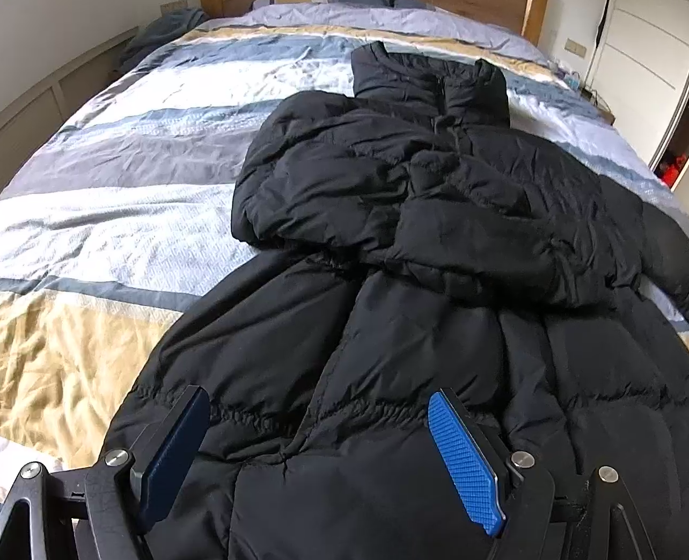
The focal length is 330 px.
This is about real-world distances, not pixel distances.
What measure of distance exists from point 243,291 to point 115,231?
0.756ft

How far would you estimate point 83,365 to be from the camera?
0.232 metres

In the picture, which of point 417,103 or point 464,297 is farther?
point 417,103

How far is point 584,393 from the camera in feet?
0.633

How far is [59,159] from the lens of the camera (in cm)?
43.5

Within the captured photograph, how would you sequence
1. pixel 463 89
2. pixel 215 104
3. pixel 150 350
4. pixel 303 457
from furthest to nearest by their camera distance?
pixel 215 104, pixel 463 89, pixel 150 350, pixel 303 457

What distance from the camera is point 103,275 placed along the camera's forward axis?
0.934 feet

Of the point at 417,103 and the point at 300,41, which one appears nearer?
the point at 417,103

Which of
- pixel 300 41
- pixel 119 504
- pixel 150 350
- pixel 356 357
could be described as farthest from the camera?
pixel 300 41

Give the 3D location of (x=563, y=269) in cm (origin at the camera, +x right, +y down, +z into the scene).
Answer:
(17.8, -1.2, 22.6)

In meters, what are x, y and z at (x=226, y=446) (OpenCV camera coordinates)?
(-0.068, 0.097, 0.167)

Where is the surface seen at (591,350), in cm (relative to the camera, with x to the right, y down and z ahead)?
(20.0, 5.2, 20.7)

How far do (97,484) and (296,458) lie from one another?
12.9 centimetres

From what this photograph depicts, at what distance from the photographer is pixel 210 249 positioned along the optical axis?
317mm

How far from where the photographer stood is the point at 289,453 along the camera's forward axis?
0.546 ft

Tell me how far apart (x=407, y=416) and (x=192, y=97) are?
70.2cm

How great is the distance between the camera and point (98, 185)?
37.9cm

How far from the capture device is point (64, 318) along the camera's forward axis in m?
0.251

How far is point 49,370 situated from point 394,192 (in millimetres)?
375

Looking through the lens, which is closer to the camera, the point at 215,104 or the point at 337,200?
the point at 337,200

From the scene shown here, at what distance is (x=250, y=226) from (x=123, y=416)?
0.624ft

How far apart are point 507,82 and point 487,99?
504 millimetres

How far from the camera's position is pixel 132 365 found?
23.8cm
